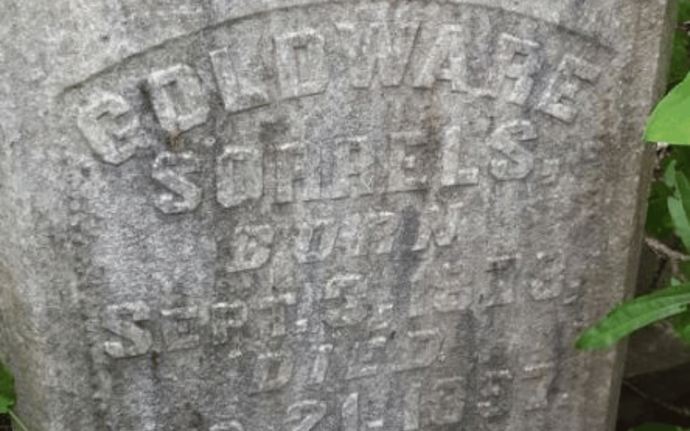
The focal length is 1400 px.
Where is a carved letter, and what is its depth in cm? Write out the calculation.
Location: (377, 50)
Edges: (347, 58), (414, 41)
Span in pixels = sqrt((414 - 347)^2 + (58 - 41)^2) = 69 px
Actual span ≈ 4.0 cm
Distance from the camera = focal length * actual span / span in pixels = 1400 * 4.0 / 69 = 81.2 cm
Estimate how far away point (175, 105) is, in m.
0.791
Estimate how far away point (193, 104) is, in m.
0.793
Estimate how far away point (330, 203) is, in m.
0.847
